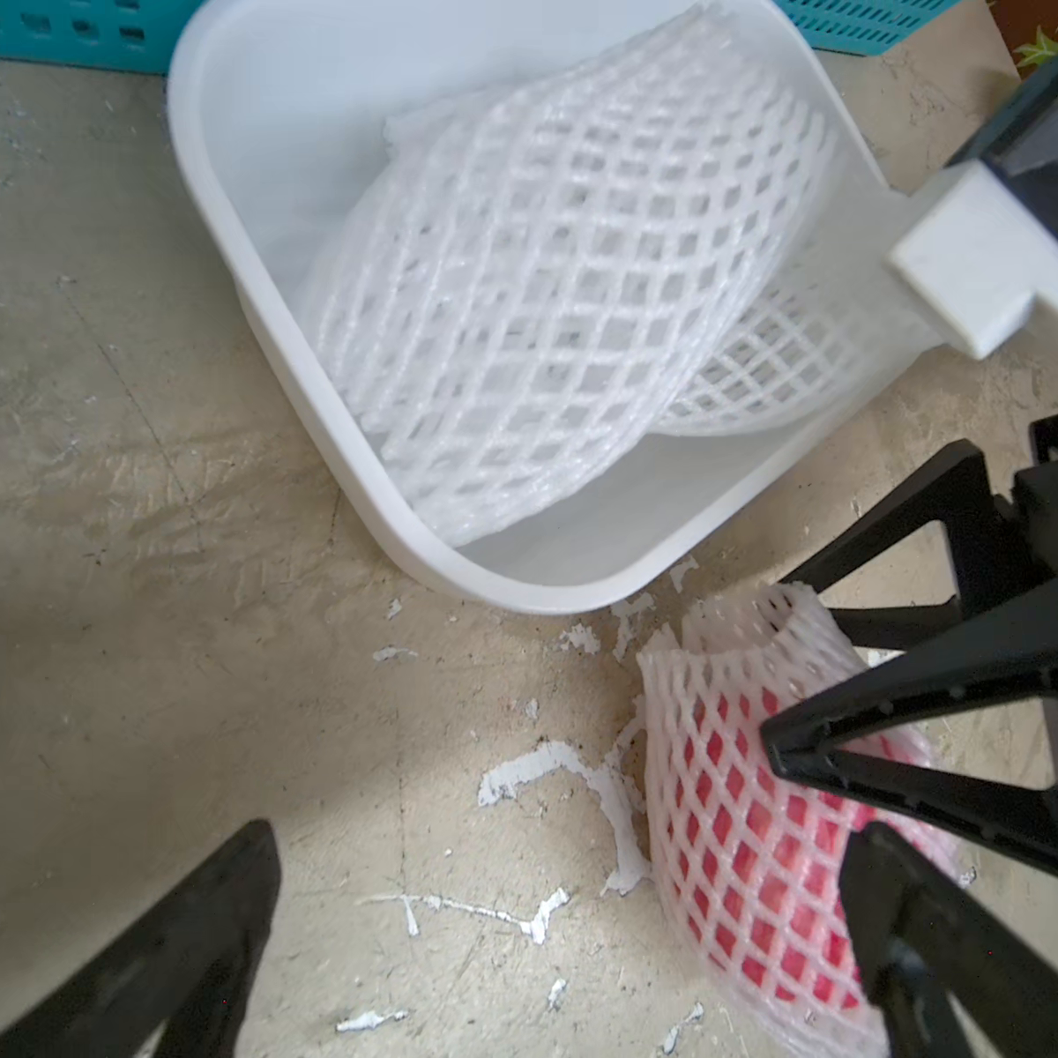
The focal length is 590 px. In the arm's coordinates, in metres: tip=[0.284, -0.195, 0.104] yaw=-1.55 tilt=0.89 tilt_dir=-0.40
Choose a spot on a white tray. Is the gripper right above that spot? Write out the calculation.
White tray: pixel (291, 75)
Spot straight below the gripper: (427, 800)
Error right in the image ~ -0.062 m
Error up in the image ~ 0.166 m
Image right, in the arm's axes = (cos(yaw), sin(yaw)) = (cos(-1.55), sin(-1.55)) = (0.021, -1.000)
Image up, in the arm's axes = (-sin(yaw), cos(yaw)) = (1.000, 0.021)
Move = error right * image right + error up * image up = -0.062 * (0.021, -1.000) + 0.166 * (1.000, 0.021) = (0.165, 0.065) m
Target = tip + move = (0.284, -0.195) + (0.165, 0.065) = (0.449, -0.130) m
Distance to move = sqrt(0.165**2 + 0.065**2) = 0.177 m
Lined up (within 0.02 m)? 0.177 >= 0.02, so no
